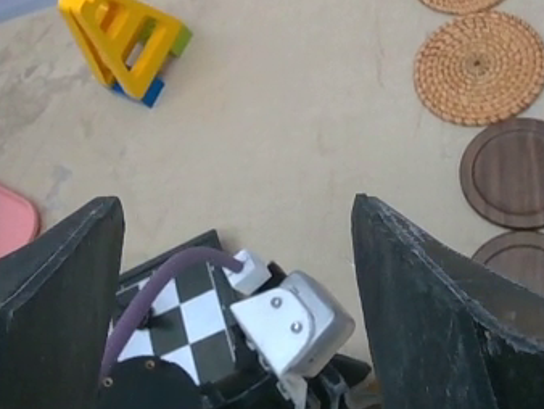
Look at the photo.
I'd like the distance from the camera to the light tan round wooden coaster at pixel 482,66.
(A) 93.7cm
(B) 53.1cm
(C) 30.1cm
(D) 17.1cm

B

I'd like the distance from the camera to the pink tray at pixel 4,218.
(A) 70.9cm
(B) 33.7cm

A

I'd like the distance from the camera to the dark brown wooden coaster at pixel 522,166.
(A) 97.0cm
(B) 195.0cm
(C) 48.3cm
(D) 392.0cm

C

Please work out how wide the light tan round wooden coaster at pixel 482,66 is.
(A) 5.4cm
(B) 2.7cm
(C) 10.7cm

C

